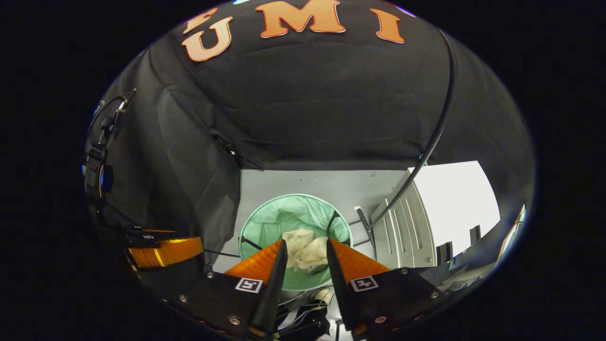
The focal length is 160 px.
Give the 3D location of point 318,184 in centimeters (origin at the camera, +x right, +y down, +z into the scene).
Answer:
(11.8, 9.7, 118.9)

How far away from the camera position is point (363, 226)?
972 millimetres

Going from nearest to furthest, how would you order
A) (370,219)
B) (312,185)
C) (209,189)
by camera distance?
(209,189) → (370,219) → (312,185)

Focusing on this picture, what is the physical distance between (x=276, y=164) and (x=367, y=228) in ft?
2.787

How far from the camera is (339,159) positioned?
98.0cm

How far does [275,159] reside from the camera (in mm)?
1064

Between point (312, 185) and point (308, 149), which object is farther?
point (312, 185)

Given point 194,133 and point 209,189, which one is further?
point 209,189

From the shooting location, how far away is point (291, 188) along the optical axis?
120.2cm

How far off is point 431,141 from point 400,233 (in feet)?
1.556

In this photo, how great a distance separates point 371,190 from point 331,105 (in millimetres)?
796

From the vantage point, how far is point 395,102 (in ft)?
1.942

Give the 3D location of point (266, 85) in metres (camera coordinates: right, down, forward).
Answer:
(-0.172, -0.468, 0.574)

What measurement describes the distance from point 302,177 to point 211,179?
69.9cm

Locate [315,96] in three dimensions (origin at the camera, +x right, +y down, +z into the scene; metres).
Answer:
(0.052, -0.409, 0.623)

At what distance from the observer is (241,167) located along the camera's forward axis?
1.186 meters

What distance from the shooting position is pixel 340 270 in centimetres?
8.2

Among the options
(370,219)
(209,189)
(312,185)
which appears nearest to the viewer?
(209,189)

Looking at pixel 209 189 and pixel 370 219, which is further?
pixel 370 219

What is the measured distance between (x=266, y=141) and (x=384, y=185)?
0.971 m

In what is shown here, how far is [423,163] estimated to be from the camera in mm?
326

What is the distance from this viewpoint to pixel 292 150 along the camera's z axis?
95.3 cm

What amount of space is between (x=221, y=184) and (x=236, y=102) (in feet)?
2.067
